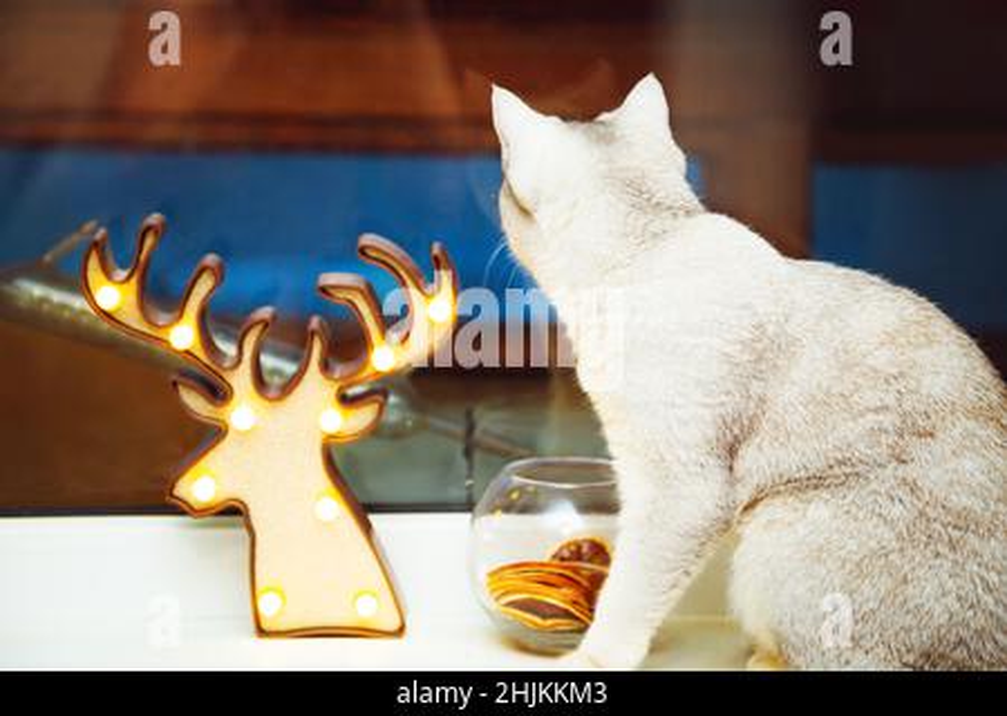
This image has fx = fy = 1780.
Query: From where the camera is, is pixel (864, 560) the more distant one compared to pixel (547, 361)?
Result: no
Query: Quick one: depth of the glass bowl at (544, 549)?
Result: 980mm
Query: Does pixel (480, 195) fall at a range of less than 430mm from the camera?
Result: no
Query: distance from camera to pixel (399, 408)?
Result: 1088mm
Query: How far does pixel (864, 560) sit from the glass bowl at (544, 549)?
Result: 180mm
